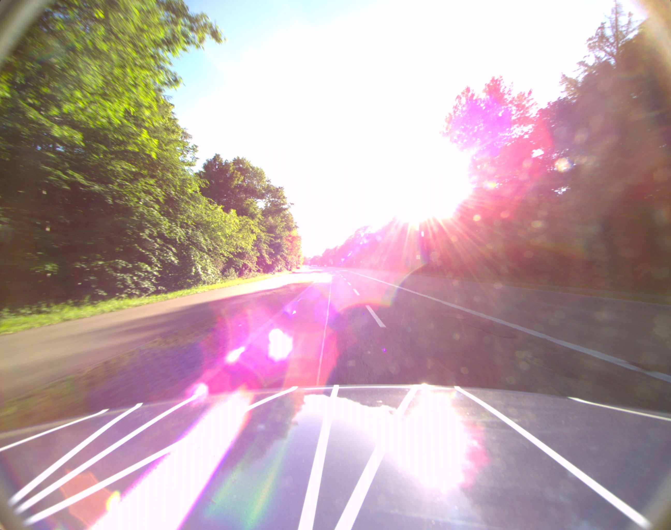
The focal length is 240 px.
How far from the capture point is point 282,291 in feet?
48.6

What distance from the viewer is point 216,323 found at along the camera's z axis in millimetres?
6893

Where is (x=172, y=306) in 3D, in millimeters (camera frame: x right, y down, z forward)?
(-6716, 1583, 9647)

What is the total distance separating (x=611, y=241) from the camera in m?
13.3

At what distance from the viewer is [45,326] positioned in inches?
250

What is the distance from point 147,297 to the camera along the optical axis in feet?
36.9

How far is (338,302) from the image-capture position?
10218 mm

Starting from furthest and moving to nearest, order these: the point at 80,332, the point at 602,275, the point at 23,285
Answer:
the point at 602,275 → the point at 23,285 → the point at 80,332

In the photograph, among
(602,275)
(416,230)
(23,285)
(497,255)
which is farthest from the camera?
(416,230)

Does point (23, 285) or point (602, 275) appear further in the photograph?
point (602, 275)

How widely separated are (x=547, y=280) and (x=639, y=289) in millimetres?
5411

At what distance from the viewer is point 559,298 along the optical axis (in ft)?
31.8

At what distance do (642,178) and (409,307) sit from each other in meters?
11.7

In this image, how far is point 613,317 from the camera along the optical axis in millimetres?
6504

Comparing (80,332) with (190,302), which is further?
(190,302)

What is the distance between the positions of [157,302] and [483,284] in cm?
1891

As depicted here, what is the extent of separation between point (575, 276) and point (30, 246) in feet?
90.1

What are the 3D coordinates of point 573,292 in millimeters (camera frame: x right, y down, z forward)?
(11517, 1203, 11460)

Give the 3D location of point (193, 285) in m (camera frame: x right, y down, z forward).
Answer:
(-8.93, 1.09, 14.70)

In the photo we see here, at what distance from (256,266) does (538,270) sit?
95.0 feet

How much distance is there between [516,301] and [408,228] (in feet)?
129

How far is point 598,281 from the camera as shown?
559 inches
